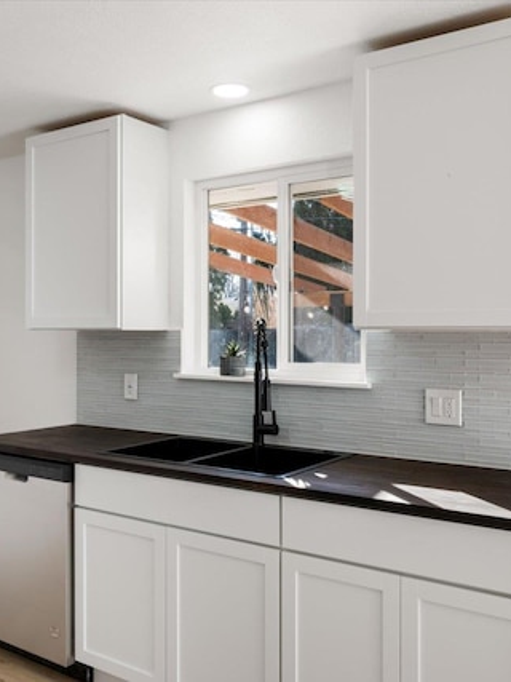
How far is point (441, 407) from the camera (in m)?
2.449
